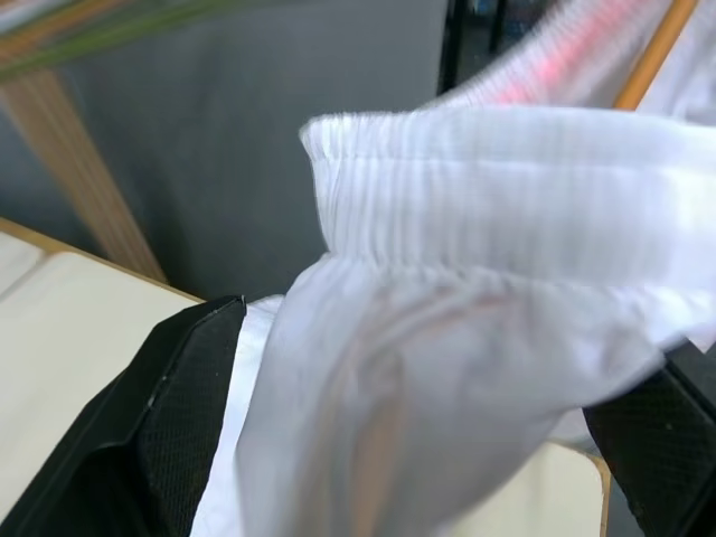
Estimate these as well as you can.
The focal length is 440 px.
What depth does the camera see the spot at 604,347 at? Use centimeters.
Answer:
6.7 centimeters
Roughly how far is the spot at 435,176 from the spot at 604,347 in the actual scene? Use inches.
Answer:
1.5 inches
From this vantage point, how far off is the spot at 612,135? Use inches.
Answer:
2.6 inches
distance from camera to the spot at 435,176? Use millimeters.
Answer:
78 millimeters
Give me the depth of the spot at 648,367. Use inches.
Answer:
2.6 inches
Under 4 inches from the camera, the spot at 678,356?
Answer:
yes
